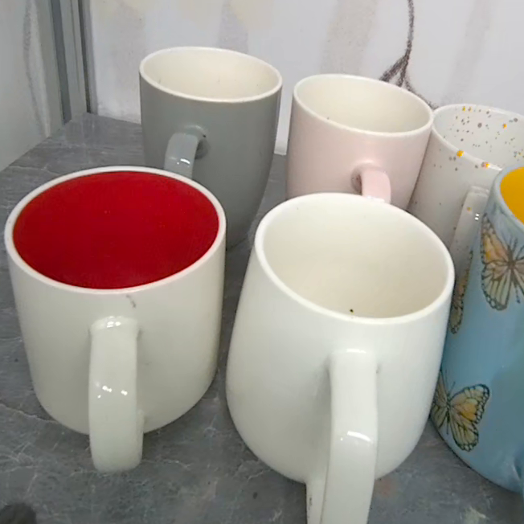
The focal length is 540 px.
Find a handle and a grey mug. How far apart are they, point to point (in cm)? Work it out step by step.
Handle: at (341, 491), depth ≈ 16.4 cm
Grey mug: at (208, 75), depth ≈ 33.6 cm
Difference across the image ≈ 17.7 cm
Depth difference = 33.6 − 16.4 = 17.2 cm
Total distance = √(difference across the image² + depth difference²) = √(17.7² + 17.2²) = 24.7 cm
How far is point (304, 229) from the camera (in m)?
0.236
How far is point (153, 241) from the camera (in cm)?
25.5
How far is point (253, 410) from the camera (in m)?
0.212
